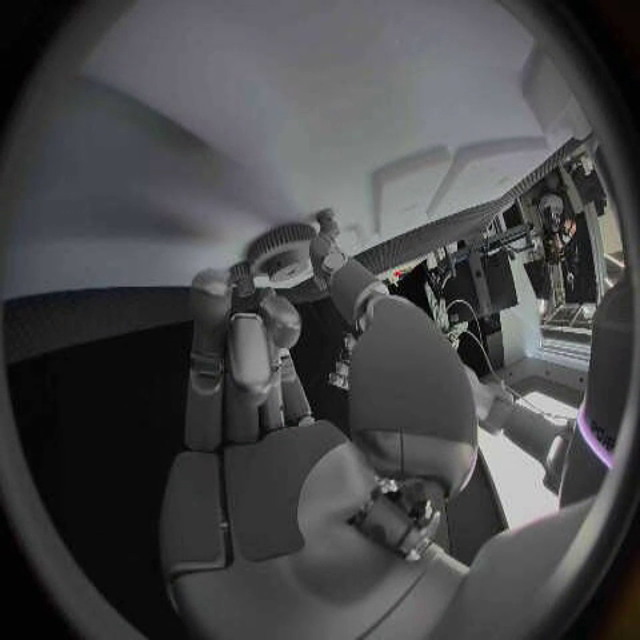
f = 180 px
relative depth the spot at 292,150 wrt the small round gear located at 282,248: -6.0 centimetres
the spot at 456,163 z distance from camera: 8.7 centimetres
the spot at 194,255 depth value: 10.3 centimetres
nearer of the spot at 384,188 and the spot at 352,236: The spot at 384,188
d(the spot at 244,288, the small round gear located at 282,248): 4.8 centimetres
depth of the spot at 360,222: 15.8 centimetres
